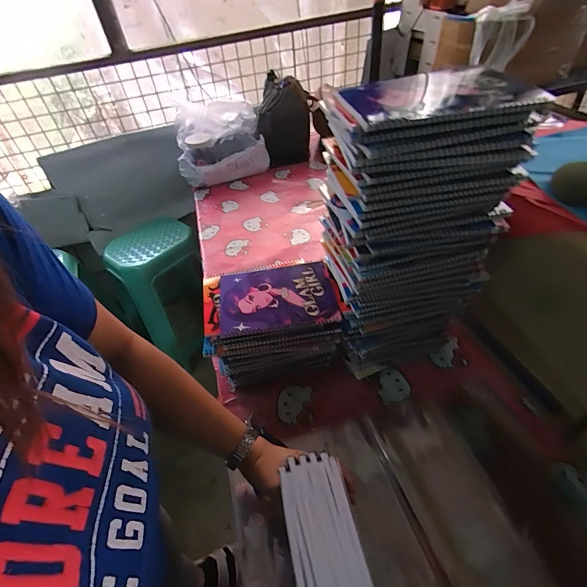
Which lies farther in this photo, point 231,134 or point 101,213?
point 101,213

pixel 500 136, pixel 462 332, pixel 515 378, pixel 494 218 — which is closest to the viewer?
pixel 500 136

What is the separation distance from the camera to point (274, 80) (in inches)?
49.53

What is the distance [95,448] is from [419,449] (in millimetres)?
522

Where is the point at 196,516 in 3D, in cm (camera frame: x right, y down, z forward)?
(-33.1, 75.7, 109.6)

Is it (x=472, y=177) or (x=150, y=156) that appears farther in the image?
(x=150, y=156)

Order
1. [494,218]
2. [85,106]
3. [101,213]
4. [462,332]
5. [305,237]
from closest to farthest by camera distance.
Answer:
[494,218]
[462,332]
[305,237]
[85,106]
[101,213]

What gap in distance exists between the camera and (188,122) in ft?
3.982

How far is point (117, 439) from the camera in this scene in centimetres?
23.4

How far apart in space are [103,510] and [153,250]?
1121 mm

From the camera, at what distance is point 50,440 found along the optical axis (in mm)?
192

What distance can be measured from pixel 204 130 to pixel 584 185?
1120 millimetres

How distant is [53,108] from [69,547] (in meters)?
1.485

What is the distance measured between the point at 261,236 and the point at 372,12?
967 millimetres

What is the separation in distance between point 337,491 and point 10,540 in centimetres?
27.4

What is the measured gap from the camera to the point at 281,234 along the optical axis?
39.59 inches

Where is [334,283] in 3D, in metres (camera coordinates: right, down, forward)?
(0.072, -0.018, 0.605)

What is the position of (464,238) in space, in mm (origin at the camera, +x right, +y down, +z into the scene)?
(233, -75, 470)

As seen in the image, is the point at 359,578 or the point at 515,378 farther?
the point at 515,378

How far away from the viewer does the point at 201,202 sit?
115.6cm

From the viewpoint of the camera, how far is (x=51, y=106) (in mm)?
1171

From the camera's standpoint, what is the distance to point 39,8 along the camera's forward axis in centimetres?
138.6

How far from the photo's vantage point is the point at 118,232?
4.509 ft
